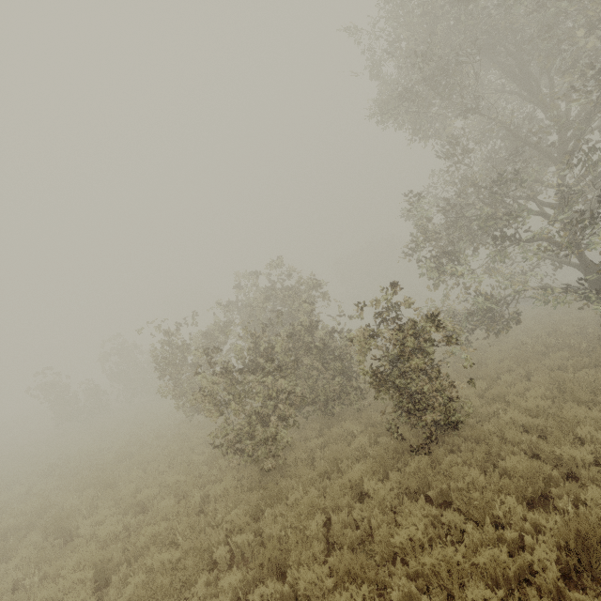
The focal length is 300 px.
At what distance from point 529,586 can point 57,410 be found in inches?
1226

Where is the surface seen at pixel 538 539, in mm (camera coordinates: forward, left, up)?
(4402, -3487, -3501)

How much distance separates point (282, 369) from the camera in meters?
9.39

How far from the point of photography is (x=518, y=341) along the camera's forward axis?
15688 millimetres

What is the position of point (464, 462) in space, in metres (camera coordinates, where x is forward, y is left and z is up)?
(6.91, -3.77, -3.73)

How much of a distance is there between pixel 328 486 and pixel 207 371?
8825 millimetres

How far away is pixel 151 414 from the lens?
2088 centimetres

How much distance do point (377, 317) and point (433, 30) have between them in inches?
447

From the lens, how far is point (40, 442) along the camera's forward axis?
22.6 metres

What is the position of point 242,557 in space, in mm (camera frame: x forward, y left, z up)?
(6062, 1165, -5182)

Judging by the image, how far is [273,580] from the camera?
15.7 feet

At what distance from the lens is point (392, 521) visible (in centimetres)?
562

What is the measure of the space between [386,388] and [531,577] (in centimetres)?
391

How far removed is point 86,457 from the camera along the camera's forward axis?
15.3 metres

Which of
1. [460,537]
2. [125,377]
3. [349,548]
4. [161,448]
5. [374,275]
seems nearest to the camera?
[460,537]

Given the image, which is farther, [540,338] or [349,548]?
[540,338]

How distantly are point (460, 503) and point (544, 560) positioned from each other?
1.47m

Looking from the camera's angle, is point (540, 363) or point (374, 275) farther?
point (374, 275)

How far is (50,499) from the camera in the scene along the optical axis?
10.7 meters

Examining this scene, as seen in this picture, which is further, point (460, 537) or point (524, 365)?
point (524, 365)

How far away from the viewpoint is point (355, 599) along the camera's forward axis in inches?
161

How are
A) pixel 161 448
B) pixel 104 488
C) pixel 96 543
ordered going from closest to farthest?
pixel 96 543 → pixel 104 488 → pixel 161 448

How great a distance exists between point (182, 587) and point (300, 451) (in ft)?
13.7
